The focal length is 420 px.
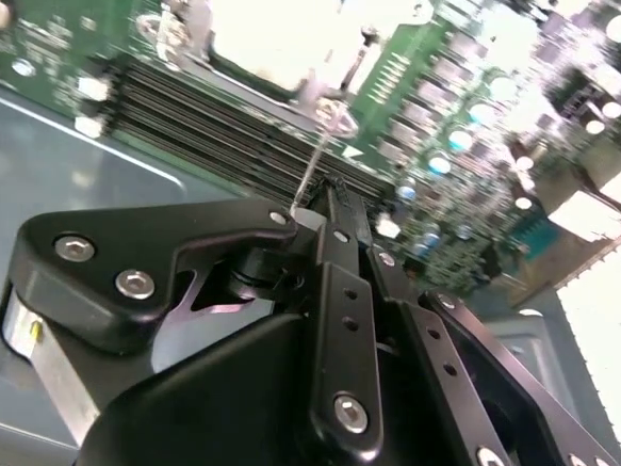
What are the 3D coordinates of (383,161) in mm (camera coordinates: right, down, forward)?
(36, -35, 205)

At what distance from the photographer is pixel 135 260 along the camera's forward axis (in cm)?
7.8

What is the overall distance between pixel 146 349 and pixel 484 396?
8.0 cm

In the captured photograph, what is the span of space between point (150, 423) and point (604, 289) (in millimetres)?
185

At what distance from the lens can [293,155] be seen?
208mm

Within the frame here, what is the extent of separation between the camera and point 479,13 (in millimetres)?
159

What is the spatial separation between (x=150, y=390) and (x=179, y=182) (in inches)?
6.73

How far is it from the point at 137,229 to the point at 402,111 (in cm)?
13.6

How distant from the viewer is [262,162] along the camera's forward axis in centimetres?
21.2

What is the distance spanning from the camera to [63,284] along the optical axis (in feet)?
0.220

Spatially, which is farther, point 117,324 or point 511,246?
point 511,246

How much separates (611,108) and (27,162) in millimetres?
245

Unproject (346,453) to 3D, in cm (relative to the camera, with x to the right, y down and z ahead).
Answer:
(0.5, 3.1, 5.9)

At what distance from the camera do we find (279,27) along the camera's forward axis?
164 mm

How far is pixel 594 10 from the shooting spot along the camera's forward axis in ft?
0.505

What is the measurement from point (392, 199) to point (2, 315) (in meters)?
0.164

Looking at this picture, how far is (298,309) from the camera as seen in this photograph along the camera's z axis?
100 millimetres

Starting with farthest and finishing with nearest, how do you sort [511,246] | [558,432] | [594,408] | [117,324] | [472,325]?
[511,246]
[594,408]
[472,325]
[558,432]
[117,324]

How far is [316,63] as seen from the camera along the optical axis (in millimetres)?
172

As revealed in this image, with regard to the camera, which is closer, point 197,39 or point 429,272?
point 197,39

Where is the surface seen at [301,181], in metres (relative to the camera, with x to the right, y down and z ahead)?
(-0.004, -0.026, 0.217)

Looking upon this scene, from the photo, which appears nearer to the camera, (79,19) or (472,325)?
(472,325)

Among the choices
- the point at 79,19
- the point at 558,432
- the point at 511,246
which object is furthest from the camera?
the point at 511,246
